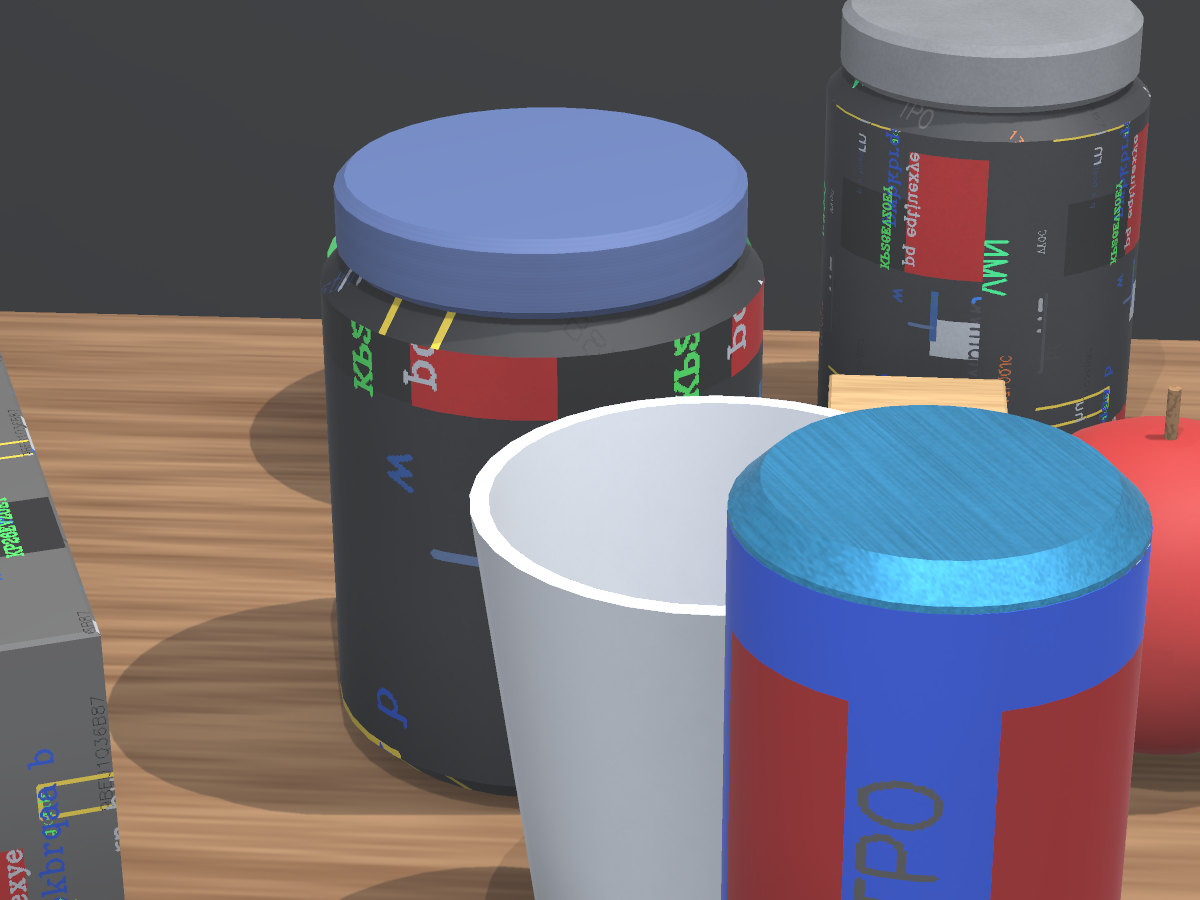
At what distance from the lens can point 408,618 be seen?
524mm

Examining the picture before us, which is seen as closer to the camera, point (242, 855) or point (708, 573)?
point (708, 573)

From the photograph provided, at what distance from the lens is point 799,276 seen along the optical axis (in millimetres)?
1049

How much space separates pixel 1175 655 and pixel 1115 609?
0.18m

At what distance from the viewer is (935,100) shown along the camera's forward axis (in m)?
0.62

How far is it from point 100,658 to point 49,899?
0.157 ft

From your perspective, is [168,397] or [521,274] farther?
[168,397]

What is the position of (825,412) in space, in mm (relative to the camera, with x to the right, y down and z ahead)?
(37, -6, 471)

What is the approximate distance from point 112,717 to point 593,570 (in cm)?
13.5

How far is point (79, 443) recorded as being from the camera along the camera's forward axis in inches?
26.91

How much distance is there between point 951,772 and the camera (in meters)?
0.34

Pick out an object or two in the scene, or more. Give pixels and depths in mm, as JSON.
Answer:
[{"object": "jar", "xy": [986, 199], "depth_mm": 619}]

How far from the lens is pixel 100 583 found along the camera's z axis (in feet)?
2.03

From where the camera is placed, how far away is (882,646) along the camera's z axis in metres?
0.34

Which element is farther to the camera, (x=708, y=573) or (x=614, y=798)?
(x=708, y=573)

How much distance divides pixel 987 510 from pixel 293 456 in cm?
35.1

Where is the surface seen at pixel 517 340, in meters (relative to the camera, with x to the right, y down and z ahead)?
(-0.014, -0.019, 0.494)

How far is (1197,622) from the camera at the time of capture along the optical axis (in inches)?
20.29
